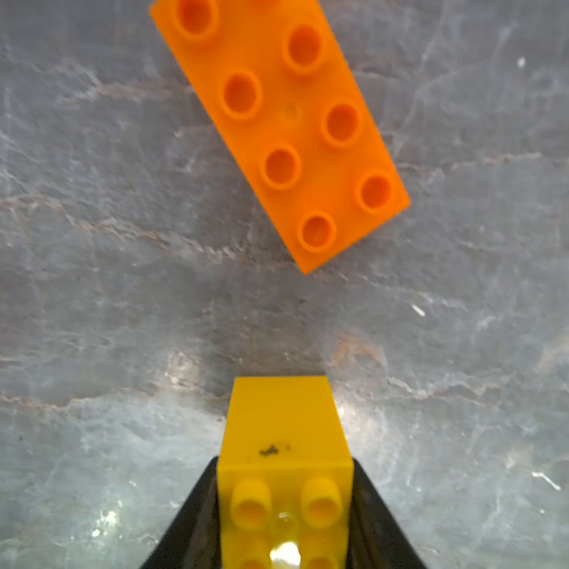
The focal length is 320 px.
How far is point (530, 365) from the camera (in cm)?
11.3
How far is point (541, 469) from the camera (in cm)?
12.5
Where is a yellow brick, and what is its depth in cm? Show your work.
Location: (286, 469)
Edges: (217, 472), (353, 472)
Apparent span = 353 - 217 = 136 px
Physical span: about 3.2 cm
Distance from the camera = focal length * physical span / apparent span = 320 * 3.2 / 136 = 7.5 cm
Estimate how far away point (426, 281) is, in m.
0.10
